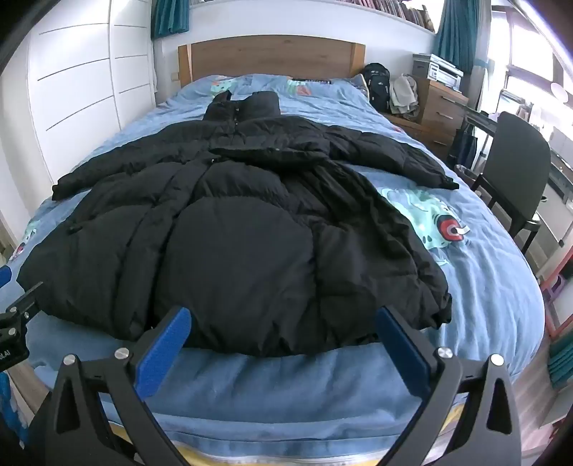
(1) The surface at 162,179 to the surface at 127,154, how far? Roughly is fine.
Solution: roughly 0.31 meters
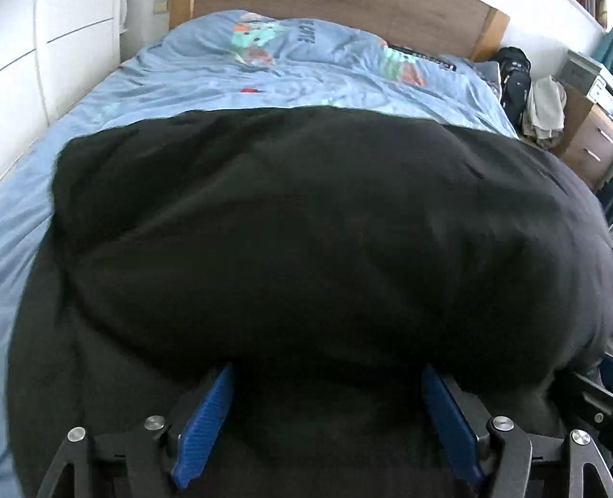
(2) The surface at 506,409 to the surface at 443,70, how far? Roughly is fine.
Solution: roughly 1.16 meters
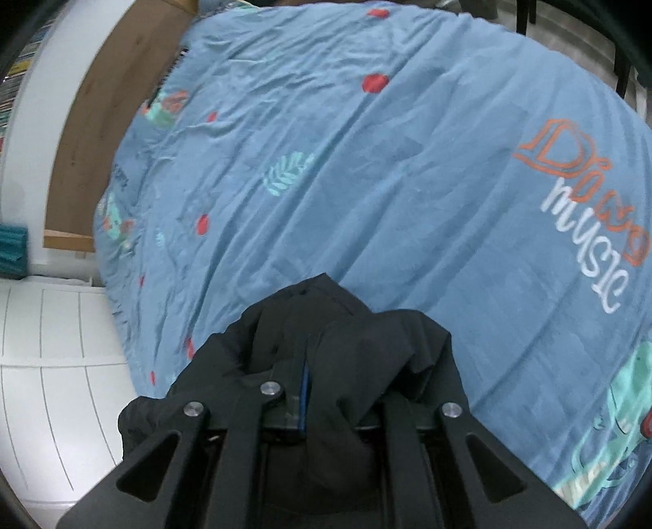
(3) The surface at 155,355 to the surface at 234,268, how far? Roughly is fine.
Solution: roughly 0.44 meters
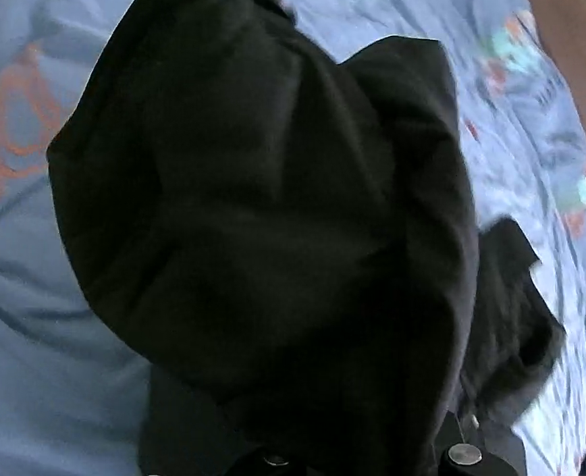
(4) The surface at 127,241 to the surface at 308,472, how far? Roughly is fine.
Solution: roughly 0.07 meters
